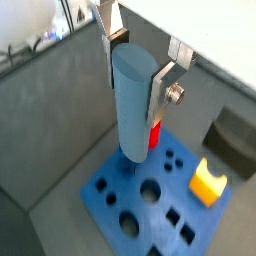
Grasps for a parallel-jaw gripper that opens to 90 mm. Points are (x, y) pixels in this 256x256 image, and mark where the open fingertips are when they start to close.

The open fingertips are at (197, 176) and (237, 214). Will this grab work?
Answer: No

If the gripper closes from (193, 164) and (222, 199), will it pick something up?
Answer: Yes

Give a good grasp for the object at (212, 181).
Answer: [[188, 162], [224, 210]]

